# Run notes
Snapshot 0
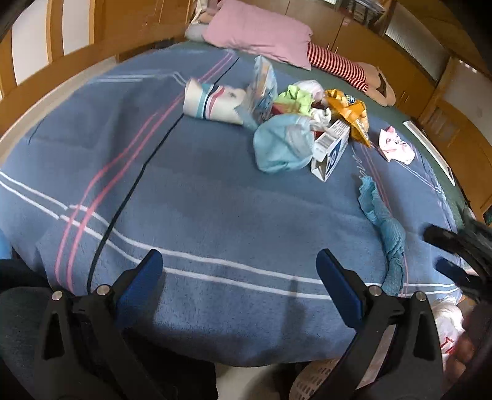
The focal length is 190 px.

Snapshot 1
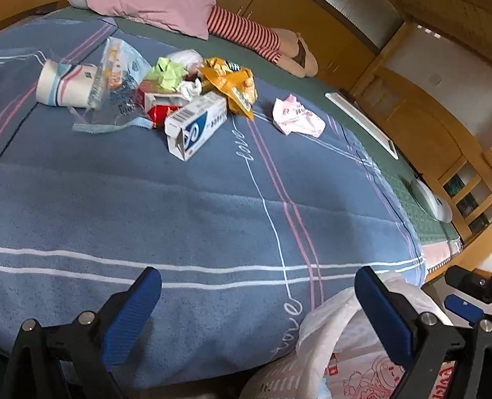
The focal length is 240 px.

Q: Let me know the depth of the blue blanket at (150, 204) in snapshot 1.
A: 193 millimetres
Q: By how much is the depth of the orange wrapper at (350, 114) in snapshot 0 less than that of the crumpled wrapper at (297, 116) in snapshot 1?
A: 207 millimetres
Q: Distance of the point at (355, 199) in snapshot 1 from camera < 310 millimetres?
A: no
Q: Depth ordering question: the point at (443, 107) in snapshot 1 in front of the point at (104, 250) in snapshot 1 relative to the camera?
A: no
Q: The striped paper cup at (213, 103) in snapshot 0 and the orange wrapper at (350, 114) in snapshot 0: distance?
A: 209 millimetres
